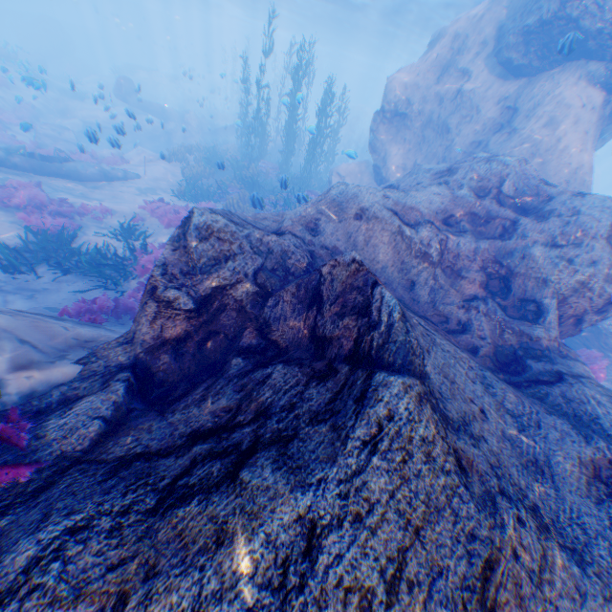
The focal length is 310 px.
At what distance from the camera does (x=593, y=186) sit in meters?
33.3

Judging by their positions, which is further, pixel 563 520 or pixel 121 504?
pixel 563 520

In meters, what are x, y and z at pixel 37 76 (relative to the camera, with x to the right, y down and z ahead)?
(-22.23, -18.98, 25.36)

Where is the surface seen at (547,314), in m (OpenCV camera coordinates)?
(4.81, 0.16, 6.10)

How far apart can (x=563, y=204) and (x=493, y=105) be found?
26.5 ft

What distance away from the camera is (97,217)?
39.6 ft

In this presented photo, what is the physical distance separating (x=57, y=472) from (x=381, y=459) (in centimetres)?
271

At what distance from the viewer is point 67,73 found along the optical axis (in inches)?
1458

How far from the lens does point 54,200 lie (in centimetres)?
1164

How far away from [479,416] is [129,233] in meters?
12.2

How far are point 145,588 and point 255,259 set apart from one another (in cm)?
396

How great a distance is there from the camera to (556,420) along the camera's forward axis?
13.1 feet

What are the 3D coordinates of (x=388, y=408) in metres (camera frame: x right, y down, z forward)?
(0.66, 0.83, 2.46)

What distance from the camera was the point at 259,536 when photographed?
1983 mm

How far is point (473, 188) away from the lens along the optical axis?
8.31 meters

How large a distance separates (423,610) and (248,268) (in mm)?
4181

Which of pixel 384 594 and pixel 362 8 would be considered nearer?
pixel 384 594

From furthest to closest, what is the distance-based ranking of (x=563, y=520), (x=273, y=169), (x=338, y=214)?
(x=273, y=169) → (x=338, y=214) → (x=563, y=520)

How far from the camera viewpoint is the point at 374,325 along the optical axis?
3469mm

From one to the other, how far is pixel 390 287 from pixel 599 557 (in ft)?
15.2

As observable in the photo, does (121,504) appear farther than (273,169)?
No

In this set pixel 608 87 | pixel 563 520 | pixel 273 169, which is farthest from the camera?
pixel 273 169

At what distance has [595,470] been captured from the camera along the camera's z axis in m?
3.36
